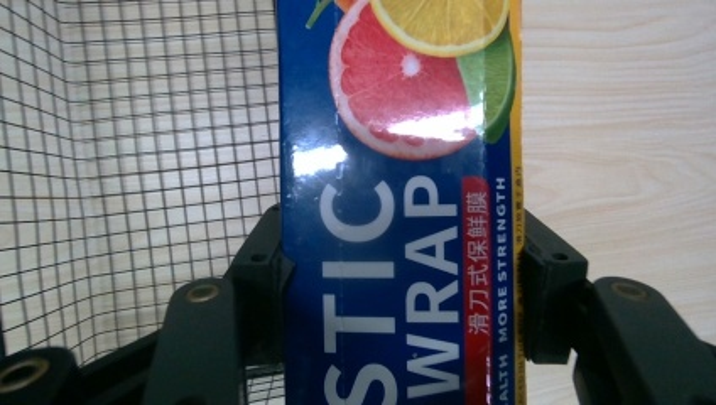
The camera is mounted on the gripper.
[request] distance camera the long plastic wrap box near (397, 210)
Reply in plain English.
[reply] The camera is separated from the long plastic wrap box near (397, 210) by 0.065 metres.
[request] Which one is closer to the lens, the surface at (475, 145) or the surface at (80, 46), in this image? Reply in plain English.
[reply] Between the surface at (475, 145) and the surface at (80, 46), the one more in the foreground is the surface at (475, 145).
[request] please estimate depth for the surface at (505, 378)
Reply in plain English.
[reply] The depth at the surface at (505, 378) is 0.065 metres.
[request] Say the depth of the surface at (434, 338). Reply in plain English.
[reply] In camera coordinates, the surface at (434, 338) has a depth of 0.065 metres.
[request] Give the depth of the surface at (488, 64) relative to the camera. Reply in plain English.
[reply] The distance from the camera to the surface at (488, 64) is 0.064 metres.
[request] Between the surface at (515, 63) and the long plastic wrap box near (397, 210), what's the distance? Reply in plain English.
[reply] The distance separating the surface at (515, 63) and the long plastic wrap box near (397, 210) is roughly 0.033 metres.
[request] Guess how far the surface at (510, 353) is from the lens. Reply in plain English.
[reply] From the lens, the surface at (510, 353) is about 0.065 metres away.
